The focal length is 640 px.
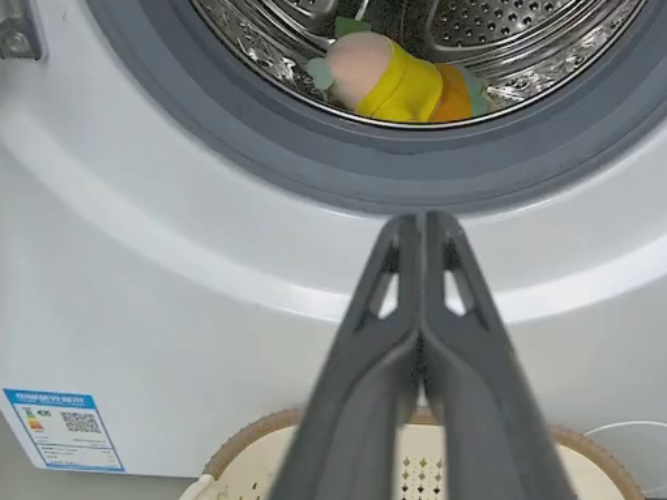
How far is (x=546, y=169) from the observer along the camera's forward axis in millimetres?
366

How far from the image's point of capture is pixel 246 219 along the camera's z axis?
427mm

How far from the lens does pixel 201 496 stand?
0.450m

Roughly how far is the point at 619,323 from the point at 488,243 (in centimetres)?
10.5

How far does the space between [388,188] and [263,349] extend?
0.157 m

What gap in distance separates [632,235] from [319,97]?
257 millimetres

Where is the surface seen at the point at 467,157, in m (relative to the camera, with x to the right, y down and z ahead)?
(0.085, -0.059, 0.398)

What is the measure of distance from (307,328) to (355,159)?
0.123m

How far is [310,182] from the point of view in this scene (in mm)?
400

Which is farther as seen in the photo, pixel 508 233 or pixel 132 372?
pixel 132 372

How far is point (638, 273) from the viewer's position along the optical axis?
15.17 inches

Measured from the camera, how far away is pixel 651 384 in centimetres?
44.0

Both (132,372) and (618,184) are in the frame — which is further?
(132,372)

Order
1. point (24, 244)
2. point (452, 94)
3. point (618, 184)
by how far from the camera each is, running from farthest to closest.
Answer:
point (452, 94)
point (24, 244)
point (618, 184)

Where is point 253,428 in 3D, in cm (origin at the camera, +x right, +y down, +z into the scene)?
(-5.5, 12.8, 47.4)

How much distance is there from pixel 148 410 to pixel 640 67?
436mm

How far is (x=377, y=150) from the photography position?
0.427 m

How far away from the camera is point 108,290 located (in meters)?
0.459

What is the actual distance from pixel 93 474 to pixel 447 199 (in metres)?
0.447

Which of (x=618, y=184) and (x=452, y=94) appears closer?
(x=618, y=184)

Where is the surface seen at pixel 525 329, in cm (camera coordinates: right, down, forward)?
(13.0, 5.4, 42.2)

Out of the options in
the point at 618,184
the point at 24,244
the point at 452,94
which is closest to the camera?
the point at 618,184

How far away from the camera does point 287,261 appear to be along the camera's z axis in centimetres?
43.9
